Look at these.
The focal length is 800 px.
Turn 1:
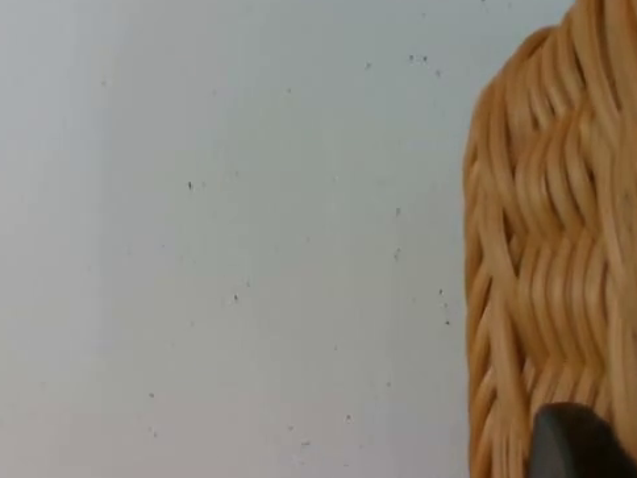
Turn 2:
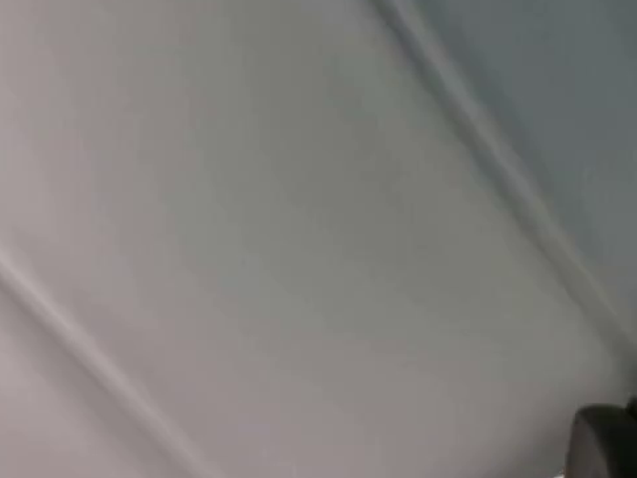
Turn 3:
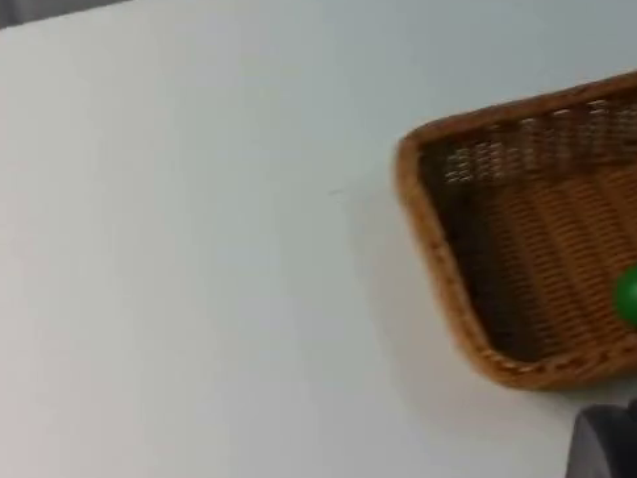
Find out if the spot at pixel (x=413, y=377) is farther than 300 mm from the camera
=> yes
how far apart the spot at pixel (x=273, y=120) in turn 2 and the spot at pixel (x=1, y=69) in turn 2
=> distance from the spot at pixel (x=273, y=120) in turn 2 to the spot at pixel (x=1, y=69) in turn 2 is roughly 204 mm
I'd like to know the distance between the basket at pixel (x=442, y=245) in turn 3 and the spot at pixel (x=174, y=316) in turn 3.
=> In the real scene, the basket at pixel (x=442, y=245) in turn 3 and the spot at pixel (x=174, y=316) in turn 3 are separated by 183 mm, point to point.
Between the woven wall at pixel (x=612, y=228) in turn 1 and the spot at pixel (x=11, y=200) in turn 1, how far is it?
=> The distance of the spot at pixel (x=11, y=200) in turn 1 from the woven wall at pixel (x=612, y=228) in turn 1 is about 114 mm.
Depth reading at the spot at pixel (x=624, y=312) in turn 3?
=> Measured from the camera, the spot at pixel (x=624, y=312) in turn 3 is 489 mm away.
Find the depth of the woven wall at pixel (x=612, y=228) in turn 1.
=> The woven wall at pixel (x=612, y=228) in turn 1 appears at a camera distance of 114 mm.
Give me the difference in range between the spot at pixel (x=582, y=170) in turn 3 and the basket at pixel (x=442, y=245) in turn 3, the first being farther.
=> With the basket at pixel (x=442, y=245) in turn 3 set to zero depth, the spot at pixel (x=582, y=170) in turn 3 sits at 82 mm.
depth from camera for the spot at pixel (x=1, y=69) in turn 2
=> Measured from the camera, the spot at pixel (x=1, y=69) in turn 2 is 600 mm away.
